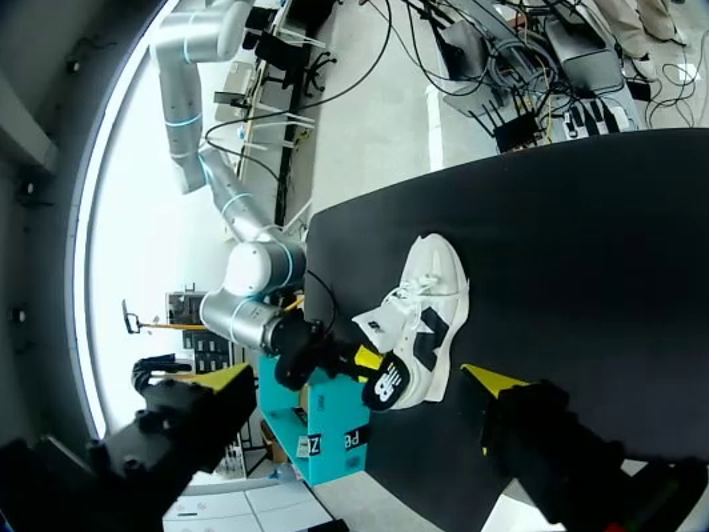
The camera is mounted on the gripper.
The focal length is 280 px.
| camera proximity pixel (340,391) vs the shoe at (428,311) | The shoe at (428,311) |
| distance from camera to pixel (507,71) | 0.82 meters |
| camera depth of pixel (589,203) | 0.25 meters |
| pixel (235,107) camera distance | 2.79 meters |
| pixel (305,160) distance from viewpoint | 3.06 meters |
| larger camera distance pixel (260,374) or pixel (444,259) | Pixel (260,374) |
